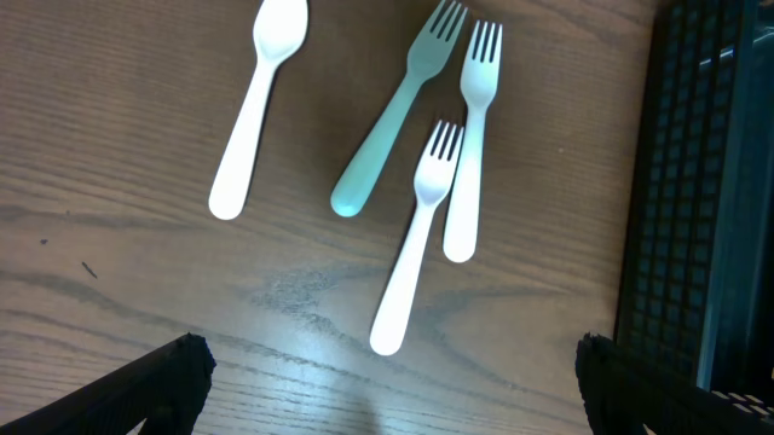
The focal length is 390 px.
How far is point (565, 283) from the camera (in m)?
0.28
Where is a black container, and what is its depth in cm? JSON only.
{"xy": [694, 325], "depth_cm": 20.7}
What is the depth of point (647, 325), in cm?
24.8
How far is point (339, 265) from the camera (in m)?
0.27
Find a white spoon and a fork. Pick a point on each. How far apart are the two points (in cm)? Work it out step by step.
White spoon: at (281, 25), depth ≈ 25.7 cm
Fork: at (433, 177), depth ≈ 26.6 cm
Difference across the image ≈ 14.1 cm
Depth difference = 26.6 - 25.7 = 0.9 cm
Total distance = sqrt(difference across the image^2 + depth difference^2) = sqrt(14.1^2 + 0.9^2) = 14.1 cm
